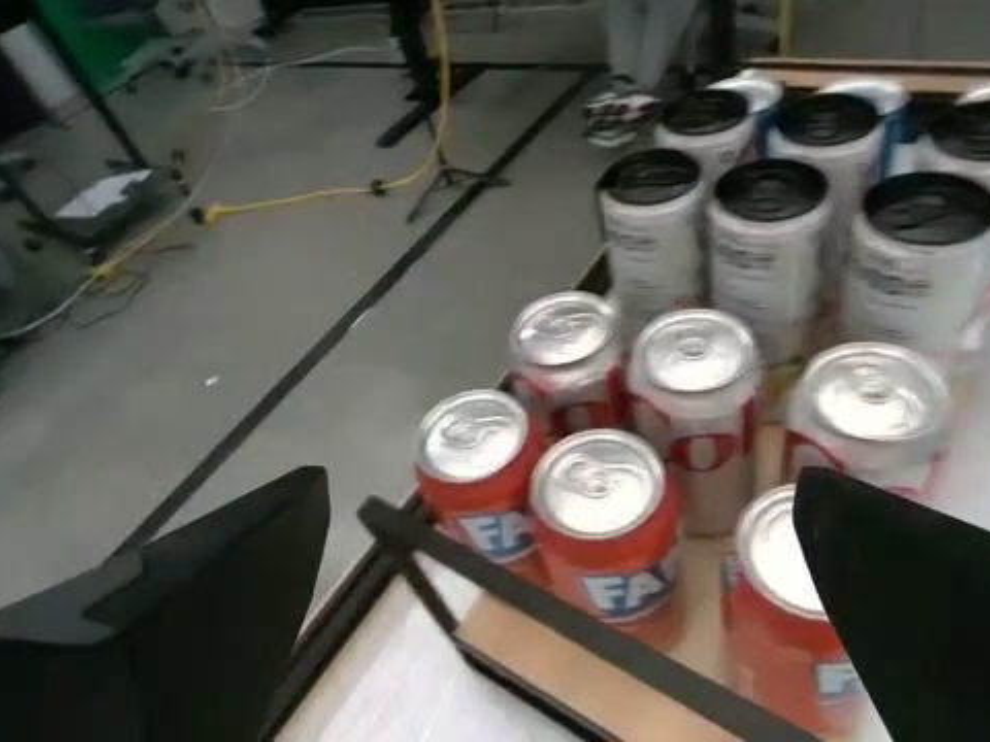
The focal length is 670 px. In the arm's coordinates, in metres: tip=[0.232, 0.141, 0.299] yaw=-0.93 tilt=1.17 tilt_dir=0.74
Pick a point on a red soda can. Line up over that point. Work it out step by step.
Red soda can: at (564, 330)
Where the gripper would land: below the image
Offset right in the image ~ -0.005 m
Offset up in the image ~ 0.202 m
Image right, in the arm's axes = (cos(yaw), sin(yaw)) = (cos(-0.93), sin(-0.93)) = (0.598, -0.802)
Image up, in the arm's axes = (-sin(yaw), cos(yaw)) = (0.802, 0.598)
Move = offset right * image right + offset up * image up = -0.005 * (0.598, -0.802) + 0.202 * (0.802, 0.598) = (0.159, 0.125) m
New position = tip + move = (0.232, 0.141) + (0.159, 0.125) = (0.391, 0.266) m
Distance to move = sqrt(0.159**2 + 0.125**2) = 0.202 m
Lined up before moving (within 0.02 m)? 0.202 >= 0.02, so no
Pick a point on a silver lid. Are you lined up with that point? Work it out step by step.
Silver lid: at (597, 485)
Where the gripper would land: below the image
Offset right in the image ~ 0.001 m
Offset up in the image ~ 0.105 m
Image right, in the arm's axes = (cos(yaw), sin(yaw)) = (cos(-0.93), sin(-0.93)) = (0.598, -0.802)
Image up, in the arm's axes = (-sin(yaw), cos(yaw)) = (0.802, 0.598)
Move = offset right * image right + offset up * image up = 0.001 * (0.598, -0.802) + 0.105 * (0.802, 0.598) = (0.085, 0.062) m
New position = tip + move = (0.232, 0.141) + (0.085, 0.062) = (0.317, 0.203) m
Distance to move = sqrt(0.085**2 + 0.062**2) = 0.105 m
Lined up (within 0.02 m)? 0.105 >= 0.02, so no
